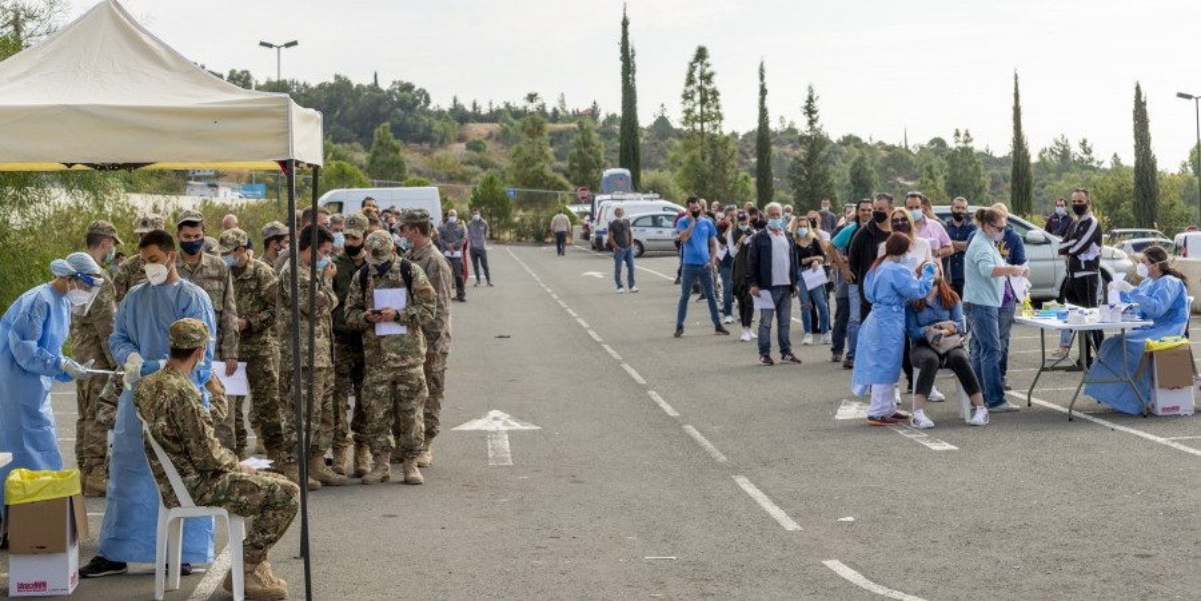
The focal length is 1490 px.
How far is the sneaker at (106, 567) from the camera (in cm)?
843.8
